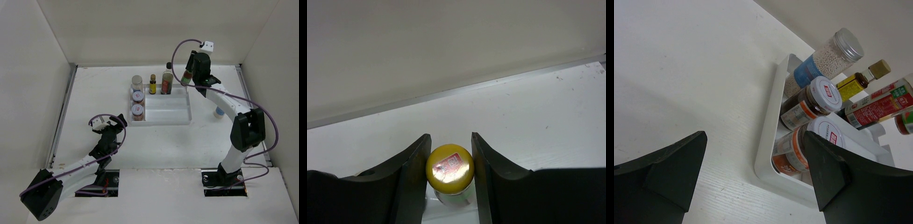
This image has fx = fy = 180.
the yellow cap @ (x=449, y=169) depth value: 11.2cm.
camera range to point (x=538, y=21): 35.0cm.
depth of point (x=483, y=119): 43.4cm.
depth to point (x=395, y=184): 6.6cm.
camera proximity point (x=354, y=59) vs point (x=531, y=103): Point (x=354, y=59).
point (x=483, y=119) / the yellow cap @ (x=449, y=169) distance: 32.9cm.
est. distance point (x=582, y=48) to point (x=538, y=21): 17.4cm.
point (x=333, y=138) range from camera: 47.7cm.
